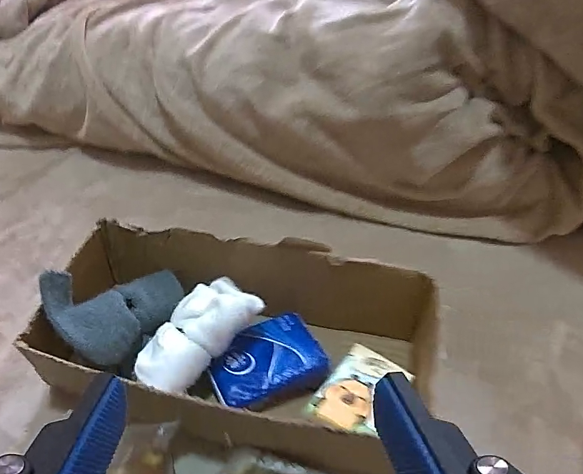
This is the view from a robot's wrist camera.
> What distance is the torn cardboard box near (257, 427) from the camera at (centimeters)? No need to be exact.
21 cm
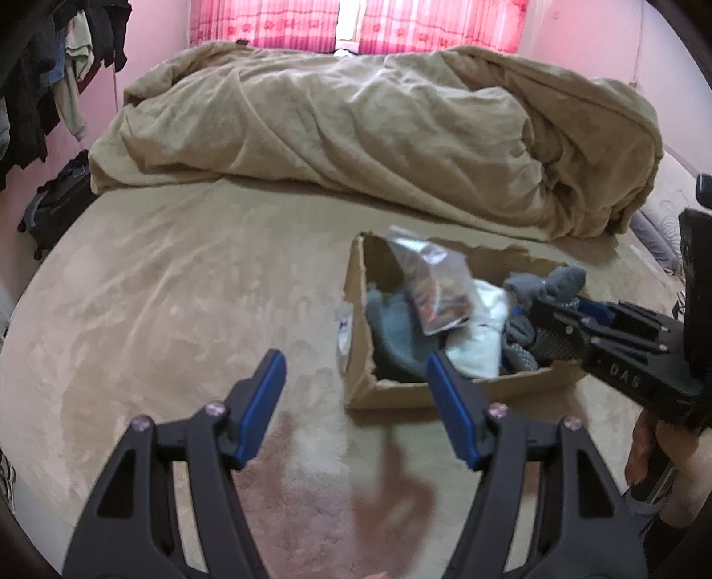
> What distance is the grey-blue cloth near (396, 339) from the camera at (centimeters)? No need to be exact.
16 cm
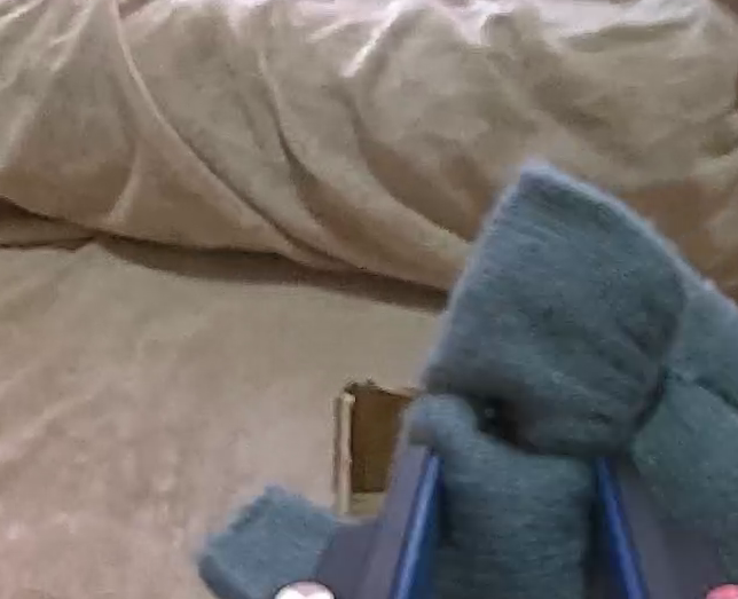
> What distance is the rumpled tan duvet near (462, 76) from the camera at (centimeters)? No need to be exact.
44 cm
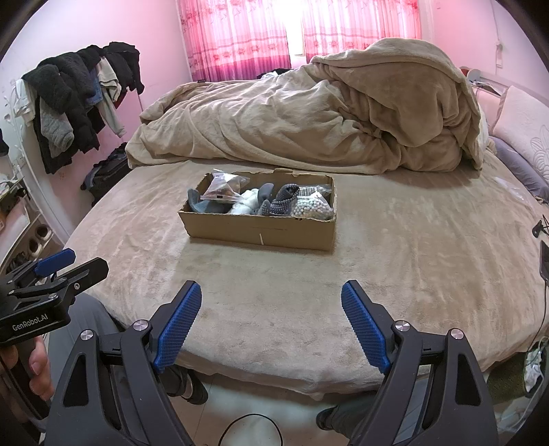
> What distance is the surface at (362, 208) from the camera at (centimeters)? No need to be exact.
40 cm
